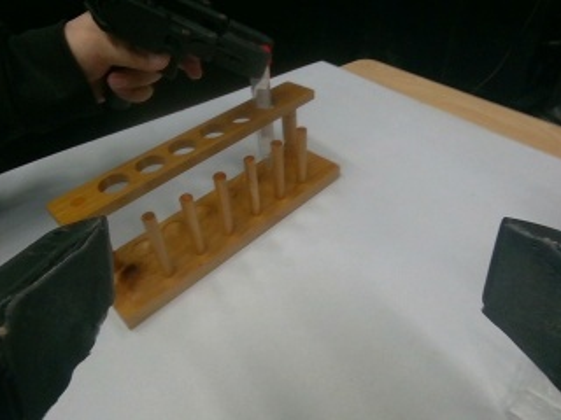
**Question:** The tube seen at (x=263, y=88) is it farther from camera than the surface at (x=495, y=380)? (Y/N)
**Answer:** Y.

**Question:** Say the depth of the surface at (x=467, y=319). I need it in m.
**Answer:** About 0.263 meters.

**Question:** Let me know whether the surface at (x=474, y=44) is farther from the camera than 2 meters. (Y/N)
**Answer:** N.

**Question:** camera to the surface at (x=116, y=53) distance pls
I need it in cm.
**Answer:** About 28.5 centimeters.

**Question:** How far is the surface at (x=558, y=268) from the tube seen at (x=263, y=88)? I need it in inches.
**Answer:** About 11.1 inches.

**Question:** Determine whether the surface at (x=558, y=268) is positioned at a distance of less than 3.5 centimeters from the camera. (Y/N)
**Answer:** N.

